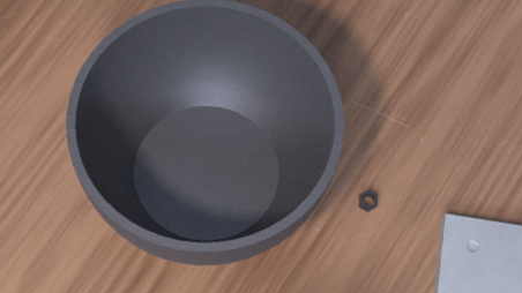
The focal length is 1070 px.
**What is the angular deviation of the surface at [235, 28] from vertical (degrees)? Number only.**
5

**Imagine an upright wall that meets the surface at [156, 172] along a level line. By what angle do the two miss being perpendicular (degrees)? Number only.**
0

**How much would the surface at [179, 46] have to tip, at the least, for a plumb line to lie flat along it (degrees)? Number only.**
15

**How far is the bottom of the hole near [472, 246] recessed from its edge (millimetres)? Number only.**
3

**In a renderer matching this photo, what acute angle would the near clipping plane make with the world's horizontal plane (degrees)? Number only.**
23

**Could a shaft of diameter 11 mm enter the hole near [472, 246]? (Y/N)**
N

